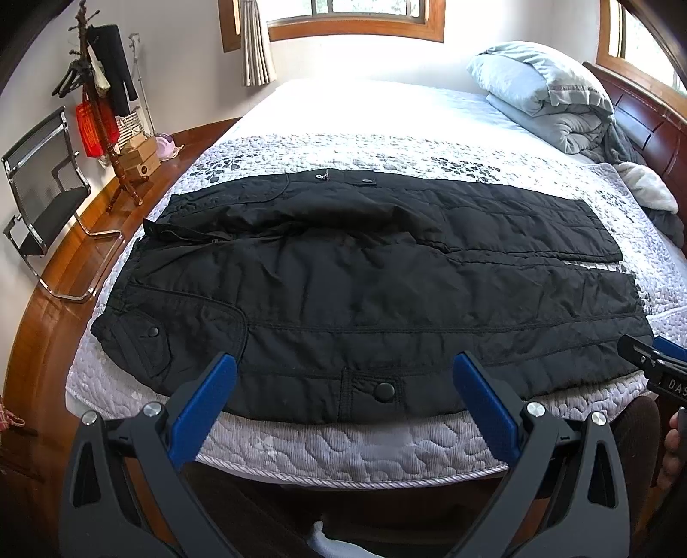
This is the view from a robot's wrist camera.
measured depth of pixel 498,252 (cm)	33
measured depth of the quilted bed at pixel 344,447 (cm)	20
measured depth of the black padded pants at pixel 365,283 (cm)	29
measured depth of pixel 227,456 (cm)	19
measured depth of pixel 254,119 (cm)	80
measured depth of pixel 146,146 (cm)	146
